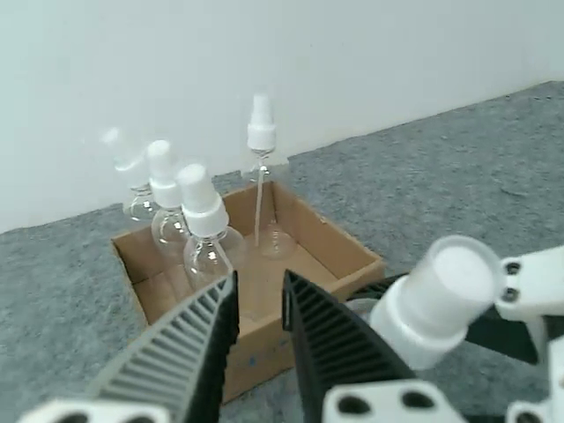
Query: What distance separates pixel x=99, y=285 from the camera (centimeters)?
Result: 41 cm.
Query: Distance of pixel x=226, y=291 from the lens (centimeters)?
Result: I'd estimate 12 cm.
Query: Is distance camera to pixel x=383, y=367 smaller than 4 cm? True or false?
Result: False
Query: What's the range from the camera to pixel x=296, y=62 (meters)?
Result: Somewhere near 0.53 m.
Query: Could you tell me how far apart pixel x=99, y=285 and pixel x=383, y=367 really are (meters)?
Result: 0.39 m
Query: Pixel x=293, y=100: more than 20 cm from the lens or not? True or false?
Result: True
